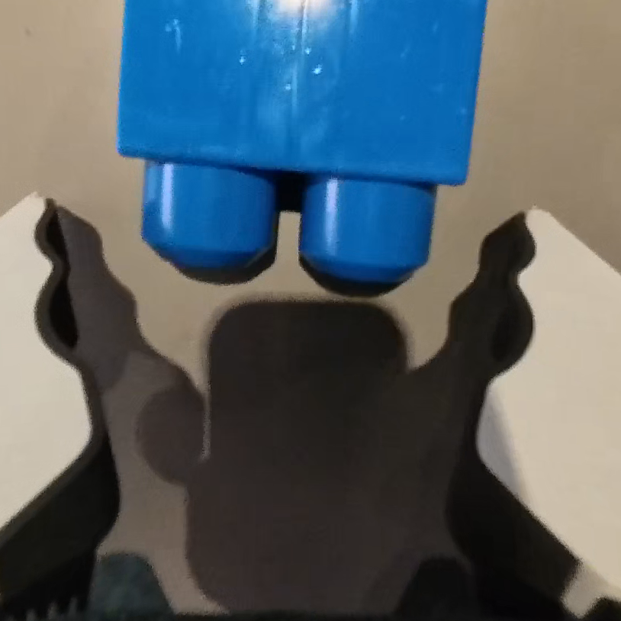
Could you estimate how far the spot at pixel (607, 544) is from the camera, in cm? Depth: 6.7 centimeters.
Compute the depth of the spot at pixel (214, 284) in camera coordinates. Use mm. I'd estimate 144 millimeters.
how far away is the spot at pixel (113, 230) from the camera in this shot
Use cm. About 14.0 centimeters from the camera.
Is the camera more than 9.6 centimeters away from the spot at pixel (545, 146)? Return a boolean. True
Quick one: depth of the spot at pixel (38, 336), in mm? Its depth is about 85 millimeters.
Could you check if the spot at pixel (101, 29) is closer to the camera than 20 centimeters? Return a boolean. True
